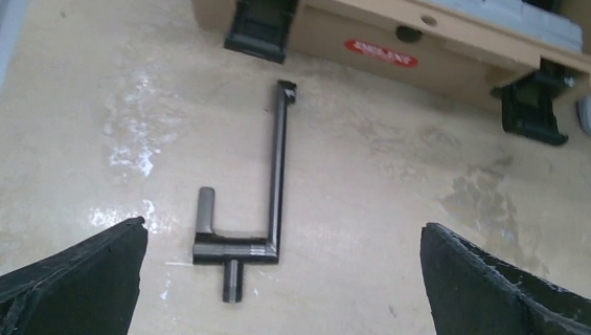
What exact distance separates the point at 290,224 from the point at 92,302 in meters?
0.372

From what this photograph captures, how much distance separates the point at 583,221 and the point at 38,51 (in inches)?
25.71

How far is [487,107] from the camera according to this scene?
0.531 meters

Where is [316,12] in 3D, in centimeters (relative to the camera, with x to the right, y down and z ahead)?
(1.9, -14.0, 40.0)

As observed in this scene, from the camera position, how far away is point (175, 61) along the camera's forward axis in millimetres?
491

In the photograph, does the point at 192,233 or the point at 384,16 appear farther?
the point at 192,233

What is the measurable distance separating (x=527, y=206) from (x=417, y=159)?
14.9 cm

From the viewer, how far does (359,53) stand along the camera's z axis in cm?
47.5

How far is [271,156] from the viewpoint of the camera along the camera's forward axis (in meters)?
0.487

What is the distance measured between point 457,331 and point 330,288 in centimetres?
37.1

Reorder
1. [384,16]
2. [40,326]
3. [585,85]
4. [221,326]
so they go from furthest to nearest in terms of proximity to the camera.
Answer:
[221,326]
[585,85]
[384,16]
[40,326]

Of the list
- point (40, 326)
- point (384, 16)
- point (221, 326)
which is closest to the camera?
point (40, 326)

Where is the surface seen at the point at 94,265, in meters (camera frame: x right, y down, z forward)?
(-0.048, 0.023, 0.110)

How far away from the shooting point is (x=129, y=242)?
0.432ft

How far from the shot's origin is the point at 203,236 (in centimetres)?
43.9

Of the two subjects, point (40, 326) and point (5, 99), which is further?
point (5, 99)

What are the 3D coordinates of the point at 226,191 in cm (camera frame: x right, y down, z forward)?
(-7.2, 2.4, 47.3)

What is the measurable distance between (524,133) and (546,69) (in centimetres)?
6.0

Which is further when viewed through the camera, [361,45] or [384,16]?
[361,45]

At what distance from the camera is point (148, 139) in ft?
1.542

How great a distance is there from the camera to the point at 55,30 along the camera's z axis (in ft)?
1.561

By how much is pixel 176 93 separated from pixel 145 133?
0.175 ft

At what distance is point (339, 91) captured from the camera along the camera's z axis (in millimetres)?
517
